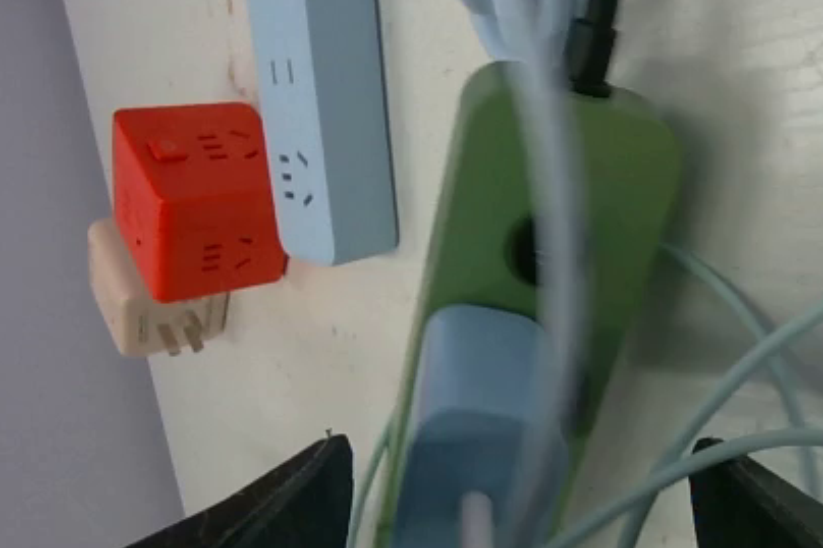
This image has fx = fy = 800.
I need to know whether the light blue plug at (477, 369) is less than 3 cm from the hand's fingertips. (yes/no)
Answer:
yes
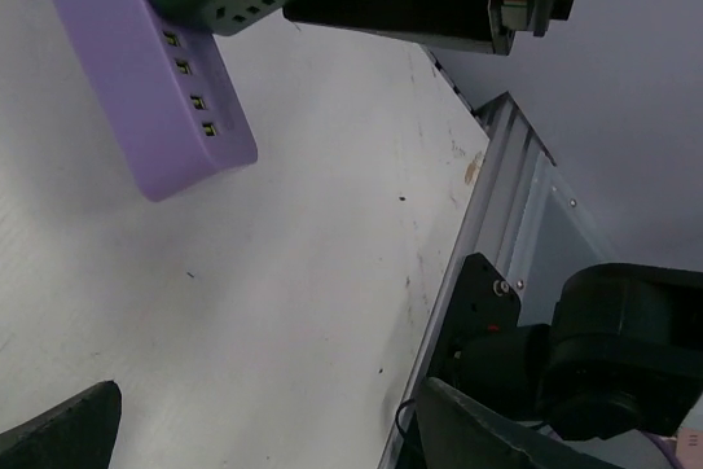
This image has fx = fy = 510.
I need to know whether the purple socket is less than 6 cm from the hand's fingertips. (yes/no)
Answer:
no
